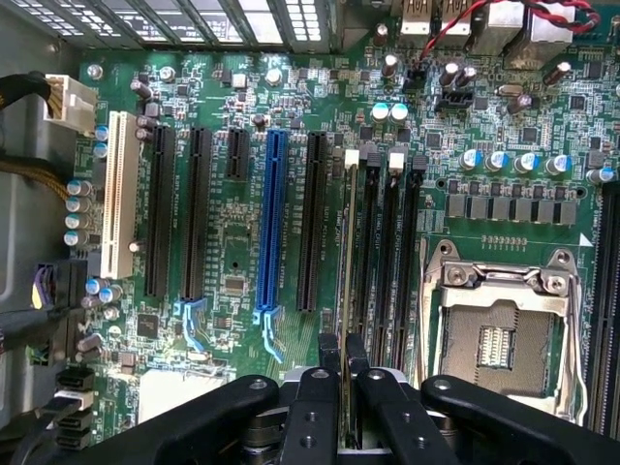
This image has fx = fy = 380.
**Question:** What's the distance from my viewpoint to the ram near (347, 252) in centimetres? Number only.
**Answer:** 19.0

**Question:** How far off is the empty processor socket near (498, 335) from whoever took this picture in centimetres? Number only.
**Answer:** 18.6

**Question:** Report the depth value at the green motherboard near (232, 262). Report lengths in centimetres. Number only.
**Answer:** 20.2

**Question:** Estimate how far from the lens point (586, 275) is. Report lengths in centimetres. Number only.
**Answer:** 18.3

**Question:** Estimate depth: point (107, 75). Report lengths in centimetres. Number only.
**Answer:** 20.6

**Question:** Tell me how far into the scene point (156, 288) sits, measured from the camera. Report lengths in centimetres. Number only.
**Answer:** 19.7

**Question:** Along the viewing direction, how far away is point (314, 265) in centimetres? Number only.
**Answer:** 19.0

